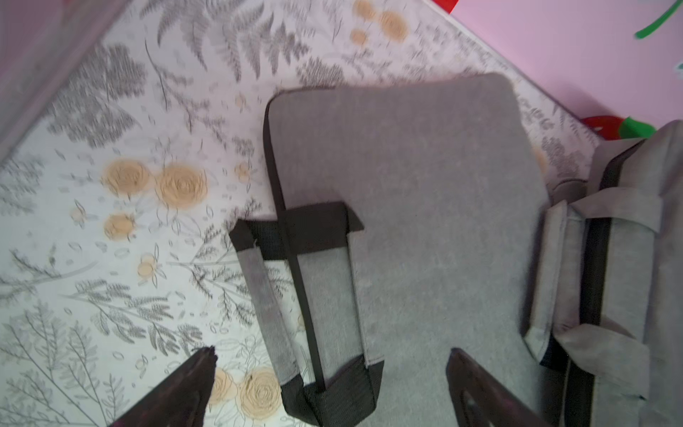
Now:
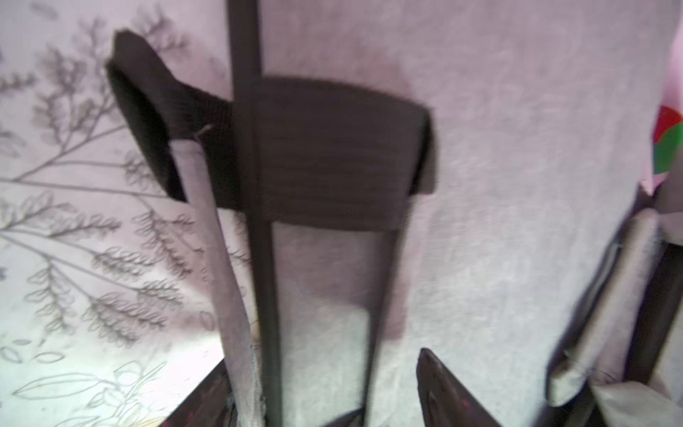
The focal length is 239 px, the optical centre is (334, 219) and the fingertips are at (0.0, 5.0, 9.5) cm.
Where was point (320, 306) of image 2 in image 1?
[323, 290]
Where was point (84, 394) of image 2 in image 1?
[235, 349]
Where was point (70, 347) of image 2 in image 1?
[230, 326]
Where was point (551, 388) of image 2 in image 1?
[528, 347]
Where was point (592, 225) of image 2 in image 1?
[501, 223]
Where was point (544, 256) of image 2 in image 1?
[463, 248]
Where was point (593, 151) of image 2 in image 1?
[470, 183]
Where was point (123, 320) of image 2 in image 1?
[247, 314]
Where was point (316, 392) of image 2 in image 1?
[333, 340]
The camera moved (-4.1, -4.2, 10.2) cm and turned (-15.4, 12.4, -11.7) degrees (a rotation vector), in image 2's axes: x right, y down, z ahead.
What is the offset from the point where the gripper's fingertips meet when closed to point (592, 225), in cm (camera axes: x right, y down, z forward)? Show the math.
Same point in image 1: (501, 223)
Lens distortion: small
With the camera's turn undone = (501, 223) rotated by (15.4, -12.4, 11.7) degrees = (437, 187)
Disparity in x = 437 - 592 = -155 px
Pixels from centre = 437 - 334 = 103 px
Depth = (focal length * move right - pixels from centre * move ahead) / disparity = (239 * (-4.1) - 103 * 10.2) / (-155) = (-979.9 - 1050.6) / (-155) = -2030.5 / (-155) = 13.1 cm
Right of the camera = (x - centre x) * depth / focal length = (592 - 334) * 13.1 / 239 = 14.1 cm
Down from the camera = (y - centre y) * depth / focal length = (225 - 219) * 13.1 / 239 = 0.3 cm
From the fingertips = (right, down, depth) - fingertips = (14.1, 0.3, 13.1) - (0.0, 5.0, 9.5) = (14.1, -4.7, 3.6) cm
Is that point where the fingertips would close? no
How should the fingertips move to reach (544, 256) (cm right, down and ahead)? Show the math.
Same point in image 1: (463, 248)
Lens distortion: small
With the camera's turn undone = (463, 248) rotated by (15.4, -12.4, 11.7) degrees = (400, 202)
Disparity in x = 400 - 544 = -144 px
Pixels from centre = 400 - 334 = 66 px
Depth = (focal length * move right - pixels from centre * move ahead) / disparity = (239 * (-4.1) - 66 * 10.2) / (-144) = (-979.9 - 673.2) / (-144) = -1653.1 / (-144) = 11.5 cm
Right of the camera ~ 10.2 cm
Down from the camera ~ 1.6 cm
From the fingertips = (right, down, depth) - fingertips = (10.2, 1.6, 11.5) - (0.0, 5.0, 9.5) = (10.2, -3.4, 2.0) cm
Is that point where the fingertips would close? no
